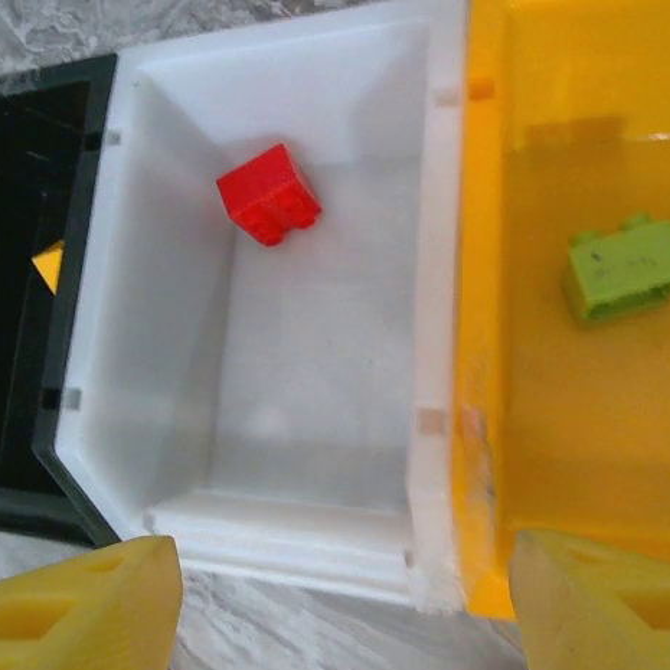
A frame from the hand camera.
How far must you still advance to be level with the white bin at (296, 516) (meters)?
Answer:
around 0.084m
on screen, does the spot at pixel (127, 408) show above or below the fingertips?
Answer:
above
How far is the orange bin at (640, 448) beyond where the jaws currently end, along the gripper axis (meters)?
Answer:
around 0.087m
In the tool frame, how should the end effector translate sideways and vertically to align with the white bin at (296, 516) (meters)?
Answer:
0.016m to the left, then 0.067m down
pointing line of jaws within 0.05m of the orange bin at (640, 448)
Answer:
no
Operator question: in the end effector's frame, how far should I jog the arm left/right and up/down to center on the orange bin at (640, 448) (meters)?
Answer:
0.101m to the right, then 0.040m down
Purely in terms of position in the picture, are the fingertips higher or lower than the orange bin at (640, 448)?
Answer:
lower
